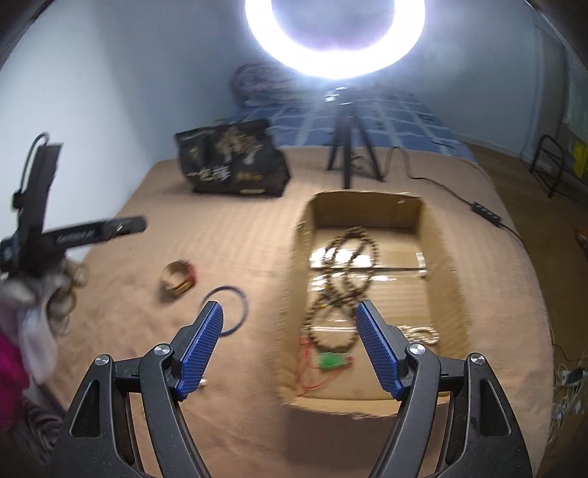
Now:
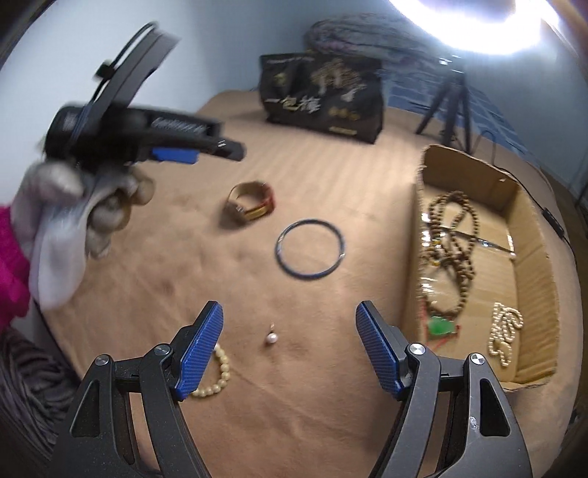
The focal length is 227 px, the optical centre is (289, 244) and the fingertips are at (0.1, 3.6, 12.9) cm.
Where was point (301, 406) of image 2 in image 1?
[230, 429]
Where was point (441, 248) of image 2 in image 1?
[332, 289]
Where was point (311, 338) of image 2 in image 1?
[229, 379]
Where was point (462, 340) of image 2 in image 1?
[357, 369]
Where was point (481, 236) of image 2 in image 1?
[382, 264]
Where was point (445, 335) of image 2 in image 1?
[338, 367]
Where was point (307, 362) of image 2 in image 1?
[229, 397]
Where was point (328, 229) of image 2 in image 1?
[235, 292]
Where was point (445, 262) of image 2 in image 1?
[337, 302]
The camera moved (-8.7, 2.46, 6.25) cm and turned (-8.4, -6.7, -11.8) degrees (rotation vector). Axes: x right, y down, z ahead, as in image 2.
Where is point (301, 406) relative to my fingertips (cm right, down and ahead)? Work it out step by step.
In image 1: (230, 429)
Lens distortion: too large to triangulate
Depth ≈ 14.9 cm
Right of the camera ≈ 0.9 cm
Down from the camera ≈ 13.1 cm
From the fingertips = (right, down, depth) - fingertips = (0.9, 13.1, 14.9) - (0.1, 3.6, 12.9) = (0.8, 9.5, 2.0) cm
Between the fingers? no
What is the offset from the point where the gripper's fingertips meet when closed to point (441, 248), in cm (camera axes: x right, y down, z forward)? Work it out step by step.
In image 1: (332, 289)
Lens distortion: too large to triangulate
Depth ≈ 20.3 cm
Right of the camera ≈ 16.3 cm
Down from the camera ≈ 0.4 cm
From the fingertips = (right, down, depth) - fingertips = (16.3, 0.4, 20.3) - (0.1, 3.6, 12.9) = (16.2, -3.2, 7.4) cm
Between the fingers? no
